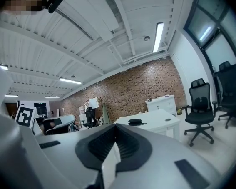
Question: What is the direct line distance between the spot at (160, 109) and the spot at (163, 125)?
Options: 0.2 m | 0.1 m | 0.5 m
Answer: 0.5 m

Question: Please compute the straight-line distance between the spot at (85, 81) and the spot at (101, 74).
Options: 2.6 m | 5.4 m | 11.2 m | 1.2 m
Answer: 1.2 m

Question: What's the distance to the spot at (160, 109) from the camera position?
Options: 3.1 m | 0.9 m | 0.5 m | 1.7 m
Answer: 0.9 m

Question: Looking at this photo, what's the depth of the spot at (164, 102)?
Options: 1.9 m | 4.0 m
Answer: 1.9 m

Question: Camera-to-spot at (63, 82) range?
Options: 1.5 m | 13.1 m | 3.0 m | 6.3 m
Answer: 3.0 m

